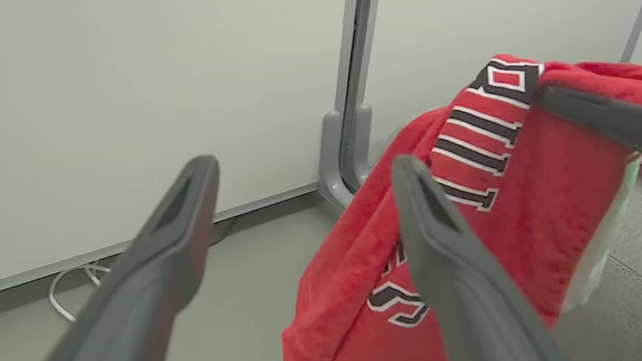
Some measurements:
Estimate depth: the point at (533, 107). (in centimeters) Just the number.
19.8
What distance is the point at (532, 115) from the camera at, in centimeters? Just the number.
19.9
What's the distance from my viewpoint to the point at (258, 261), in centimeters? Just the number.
85.9
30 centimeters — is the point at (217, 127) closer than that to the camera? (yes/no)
No.
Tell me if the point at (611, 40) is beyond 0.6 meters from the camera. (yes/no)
Yes.
